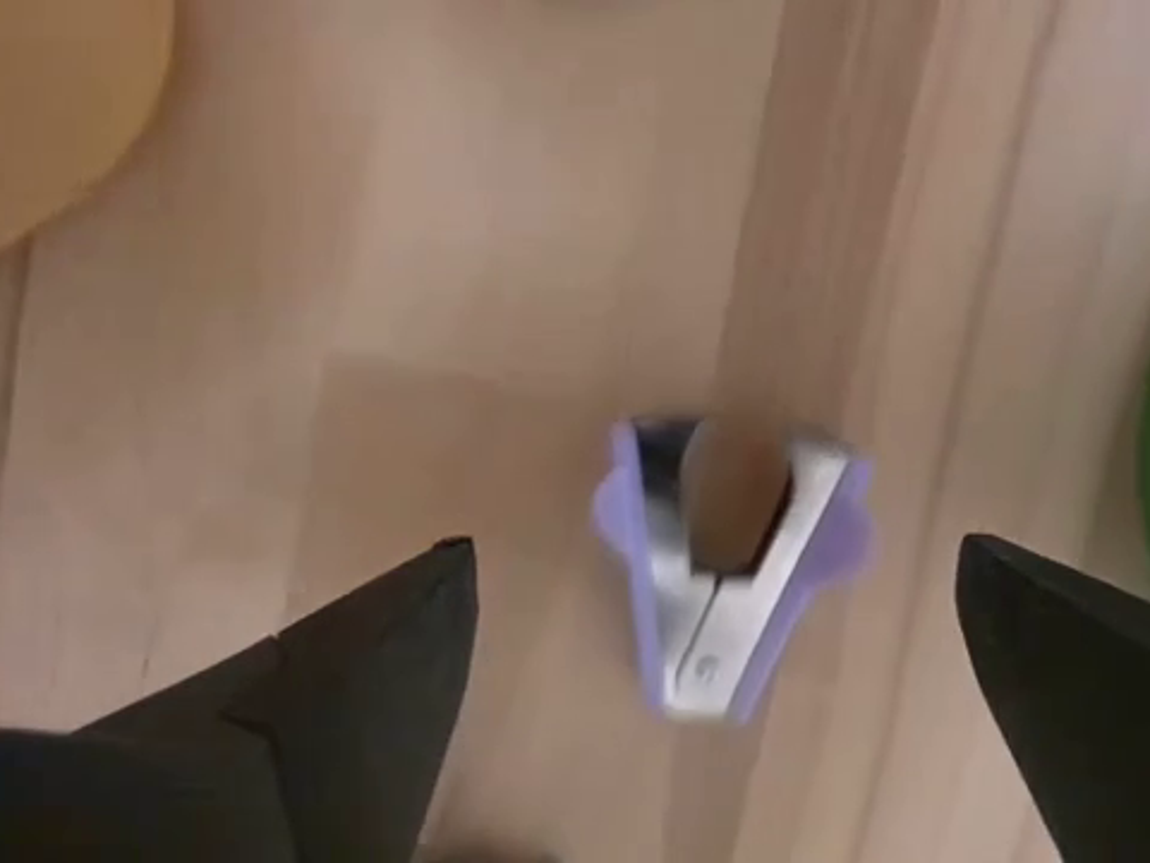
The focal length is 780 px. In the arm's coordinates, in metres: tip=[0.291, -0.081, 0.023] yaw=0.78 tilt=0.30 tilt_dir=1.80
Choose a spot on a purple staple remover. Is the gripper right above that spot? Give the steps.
Purple staple remover: pixel (729, 564)
Going straight down, the gripper lands at: (685, 527)
Error right in the picture: about 0.010 m
Error up in the picture: about -0.010 m
Picture right, in the arm's axes = (cos(yaw), sin(yaw)) = (cos(0.78), sin(0.78)) = (0.711, 0.703)
Picture up, in the arm's axes = (-sin(yaw), cos(yaw)) = (-0.703, 0.711)
Move = error right * picture right + error up * picture up = 0.010 * (0.711, 0.703) + (-0.010) * (-0.703, 0.711) = (0.014, 0.000) m
New position = tip + move = (0.291, -0.081) + (0.014, 0.000) = (0.305, -0.081) m
Distance to move = sqrt(0.014^2 + 0.000^2) = 0.014 m
Lined up (within 0.02 m)? 0.014 < 0.02, so yes
